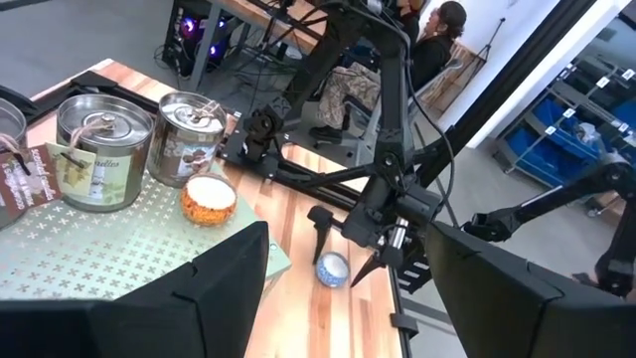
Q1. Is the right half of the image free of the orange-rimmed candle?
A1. yes

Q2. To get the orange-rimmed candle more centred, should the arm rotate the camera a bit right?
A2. no

